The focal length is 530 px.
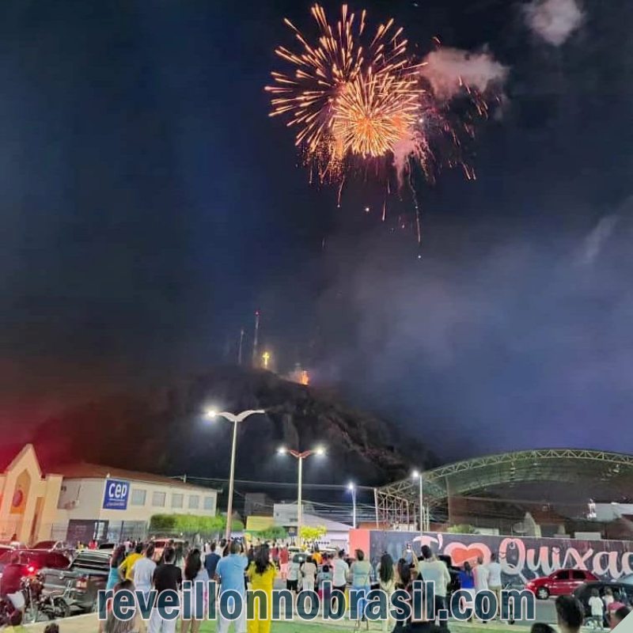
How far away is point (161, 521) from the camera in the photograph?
35906 mm

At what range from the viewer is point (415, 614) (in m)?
6.48

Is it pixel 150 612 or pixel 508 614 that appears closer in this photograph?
pixel 150 612

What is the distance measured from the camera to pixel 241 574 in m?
8.16

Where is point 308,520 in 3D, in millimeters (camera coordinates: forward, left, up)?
(59875, 942, -23101)

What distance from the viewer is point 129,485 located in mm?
34625

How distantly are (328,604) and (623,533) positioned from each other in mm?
36786

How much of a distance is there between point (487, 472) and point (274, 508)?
92.8 ft

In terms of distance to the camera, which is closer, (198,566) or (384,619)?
(198,566)

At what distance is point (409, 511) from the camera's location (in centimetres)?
4969

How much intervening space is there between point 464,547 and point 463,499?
34.4m

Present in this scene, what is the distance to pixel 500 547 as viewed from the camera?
18.9m

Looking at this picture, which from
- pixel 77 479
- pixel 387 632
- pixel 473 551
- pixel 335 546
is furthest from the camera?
pixel 335 546

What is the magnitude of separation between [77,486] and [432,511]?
1750 inches

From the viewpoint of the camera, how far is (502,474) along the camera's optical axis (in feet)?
149

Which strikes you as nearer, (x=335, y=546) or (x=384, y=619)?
(x=384, y=619)

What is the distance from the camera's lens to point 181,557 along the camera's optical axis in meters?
15.2

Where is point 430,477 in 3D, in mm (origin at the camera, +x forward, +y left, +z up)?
(42062, -9107, -12825)

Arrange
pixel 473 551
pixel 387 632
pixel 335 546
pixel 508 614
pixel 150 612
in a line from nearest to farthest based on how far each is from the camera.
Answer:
pixel 150 612 → pixel 387 632 → pixel 508 614 → pixel 473 551 → pixel 335 546

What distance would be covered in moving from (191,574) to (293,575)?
6578 mm

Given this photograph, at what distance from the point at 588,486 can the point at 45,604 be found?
50559 mm

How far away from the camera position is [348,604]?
1220cm

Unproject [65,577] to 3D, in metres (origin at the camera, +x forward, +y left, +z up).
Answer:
(12.35, 5.88, -6.10)
